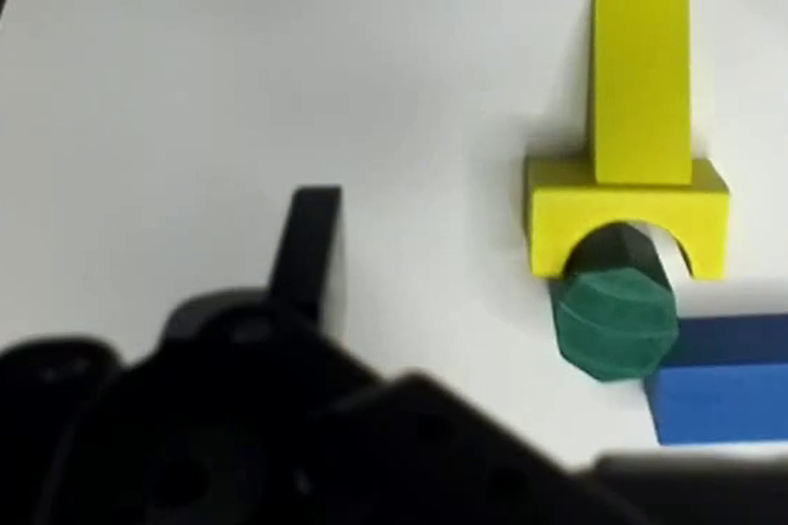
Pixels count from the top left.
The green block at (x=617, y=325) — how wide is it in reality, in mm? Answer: 37 mm
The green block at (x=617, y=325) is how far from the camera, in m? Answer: 0.320 m
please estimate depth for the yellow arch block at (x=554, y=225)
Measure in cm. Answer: 33.1 cm
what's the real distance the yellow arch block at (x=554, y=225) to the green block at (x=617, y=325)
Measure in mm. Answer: 36 mm
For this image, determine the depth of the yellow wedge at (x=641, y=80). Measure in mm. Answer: 335 mm
